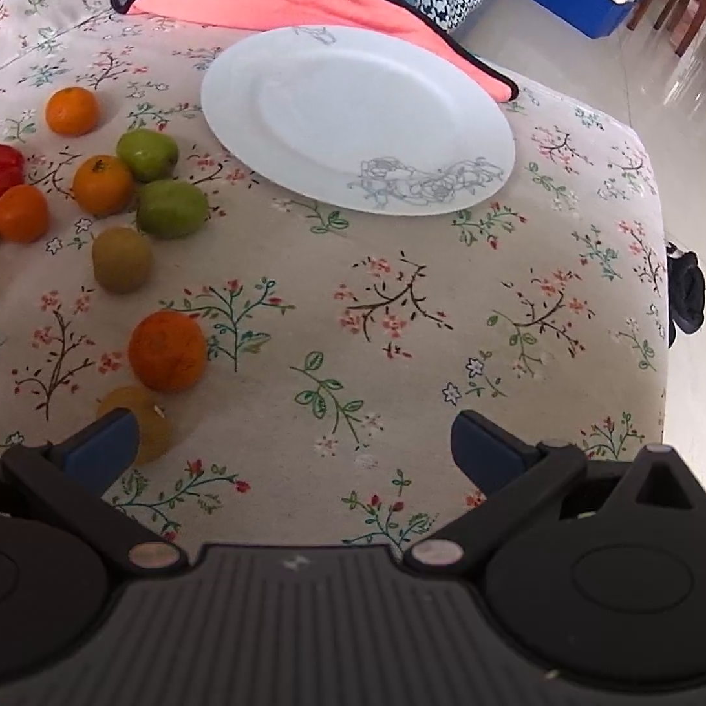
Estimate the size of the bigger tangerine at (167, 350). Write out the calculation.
Actual size ≈ 3.1 cm
Edge pixels: (167, 310), (167, 391)
Size in pixels = 391 - 310 = 81 px
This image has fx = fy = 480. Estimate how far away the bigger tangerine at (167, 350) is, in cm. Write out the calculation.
Distance from the camera = focal length * actual size / size in pixels = 480 * 3.1 / 81 = 18.4 cm
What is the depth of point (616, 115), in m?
1.015
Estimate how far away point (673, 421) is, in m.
0.577
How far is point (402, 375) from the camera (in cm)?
20.8
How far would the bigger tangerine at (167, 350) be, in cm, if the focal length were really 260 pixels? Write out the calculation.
Distance from the camera = focal length * actual size / size in pixels = 260 * 3.1 / 81 = 10.0 cm
